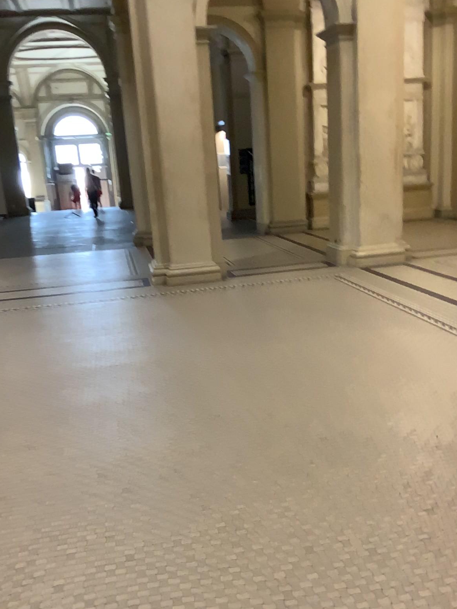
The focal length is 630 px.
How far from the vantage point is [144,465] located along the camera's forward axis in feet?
10.9

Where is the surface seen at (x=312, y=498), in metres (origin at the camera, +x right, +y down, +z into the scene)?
(0.39, 0.90, 2.88)

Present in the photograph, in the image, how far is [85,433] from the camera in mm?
3765

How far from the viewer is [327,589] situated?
7.37ft

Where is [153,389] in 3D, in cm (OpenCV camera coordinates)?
(-54, 60, 445)

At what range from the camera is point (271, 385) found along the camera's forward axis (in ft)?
14.4

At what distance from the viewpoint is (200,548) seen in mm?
2544

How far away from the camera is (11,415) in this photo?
13.5 ft

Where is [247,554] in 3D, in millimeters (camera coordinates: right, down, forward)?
(76, 1004, 2486)

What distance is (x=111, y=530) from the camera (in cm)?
272

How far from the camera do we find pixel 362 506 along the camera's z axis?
9.12 feet

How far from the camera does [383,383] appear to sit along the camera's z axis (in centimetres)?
430

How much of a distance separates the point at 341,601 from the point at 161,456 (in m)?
1.46
